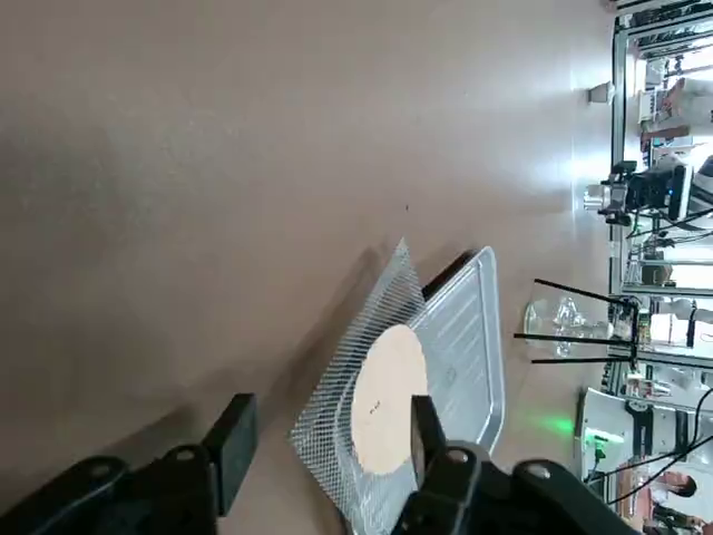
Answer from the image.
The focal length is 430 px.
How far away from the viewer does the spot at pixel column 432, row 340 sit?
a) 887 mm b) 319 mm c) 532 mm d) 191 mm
b)
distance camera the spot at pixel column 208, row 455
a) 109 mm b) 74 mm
a)
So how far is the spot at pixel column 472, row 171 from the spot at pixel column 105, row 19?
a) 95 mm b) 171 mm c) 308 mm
c)
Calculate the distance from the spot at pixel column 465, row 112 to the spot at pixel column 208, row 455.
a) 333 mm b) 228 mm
a)
